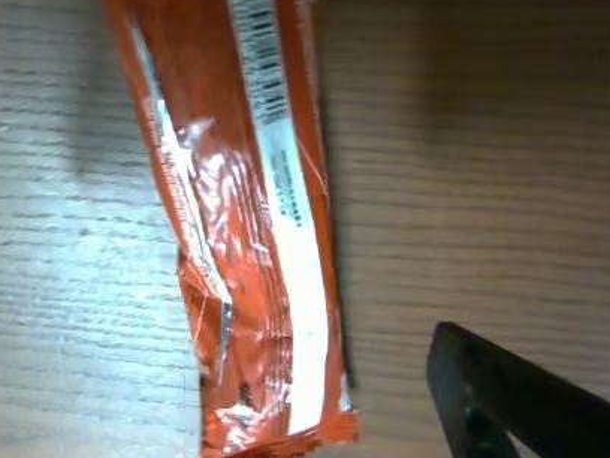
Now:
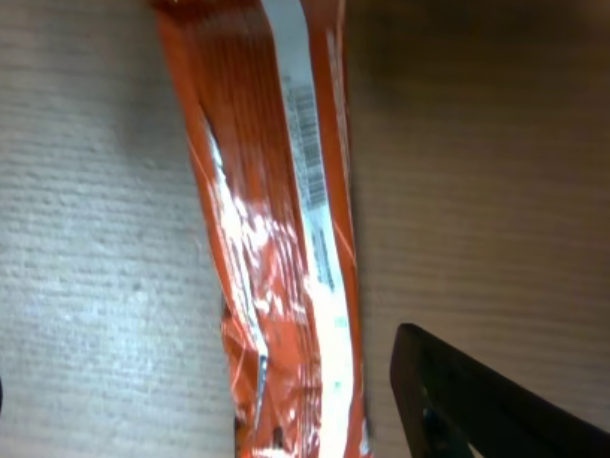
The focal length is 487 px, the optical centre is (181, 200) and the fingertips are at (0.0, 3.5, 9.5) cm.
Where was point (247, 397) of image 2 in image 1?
[210, 350]
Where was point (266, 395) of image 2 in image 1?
[231, 348]
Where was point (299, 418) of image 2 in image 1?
[269, 372]
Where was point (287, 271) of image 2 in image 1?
[244, 202]
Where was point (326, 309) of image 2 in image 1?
[291, 246]
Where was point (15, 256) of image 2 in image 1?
out of view
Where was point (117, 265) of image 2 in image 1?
[58, 207]
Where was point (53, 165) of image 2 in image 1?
out of view
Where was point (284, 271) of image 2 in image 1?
[240, 203]
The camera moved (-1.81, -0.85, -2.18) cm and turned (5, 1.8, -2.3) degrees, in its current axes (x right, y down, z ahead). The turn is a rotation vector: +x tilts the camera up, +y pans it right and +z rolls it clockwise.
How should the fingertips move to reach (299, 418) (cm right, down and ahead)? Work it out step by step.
In image 1: (269, 372)
Lens distortion: small
With the camera's turn undone = (269, 372) rotated by (-5, -1.8, 2.3) degrees = (248, 424)
Disparity in x = 248 - 299 = -51 px
Pixels from centre = 248 - 181 = 67 px
Depth = (focal length · move right - pixels from centre · move ahead) / disparity = (487 · (-1.81) - 67 · (-2.18)) / (-51) = (-881.47 - (-146.06)) / (-51) = -735.41 / (-51) = 14.4 cm
Right of the camera = (x - centre x) · depth / focal length = (299 - 181) · 14.4 / 487 = 3.5 cm
Down from the camera = (y - centre y) · depth / focal length = (418 - 200) · 14.4 / 487 = 6.4 cm
From the fingertips = (right, down, depth) - fingertips = (3.5, 6.4, 14.4) - (0.0, 3.5, 9.5) = (3.5, 2.9, 4.9) cm
Would the fingertips close on that exact spot? no
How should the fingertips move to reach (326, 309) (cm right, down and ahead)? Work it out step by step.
In image 1: (291, 246)
Lens distortion: small
With the camera's turn undone = (291, 246) rotated by (-5, -1.8, 2.3) degrees = (273, 293)
Disparity in x = 273 - 326 = -53 px
Pixels from centre = 273 - 181 = 92 px
Depth = (focal length · move right - pixels from centre · move ahead) / disparity = (487 · (-1.81) - 92 · (-2.18)) / (-53) = (-881.47 - (-200.56)) / (-53) = -680.91 / (-53) = 12.8 cm
Right of the camera = (x - centre x) · depth / focal length = (326 - 181) · 12.8 / 487 = 3.8 cm
Down from the camera = (y - centre y) · depth / focal length = (309 - 200) · 12.8 / 487 = 2.9 cm
From the fingertips = (right, down, depth) - fingertips = (3.8, 2.9, 12.8) - (0.0, 3.5, 9.5) = (3.8, -0.6, 3.3) cm
Would the fingertips close on that exact spot? no
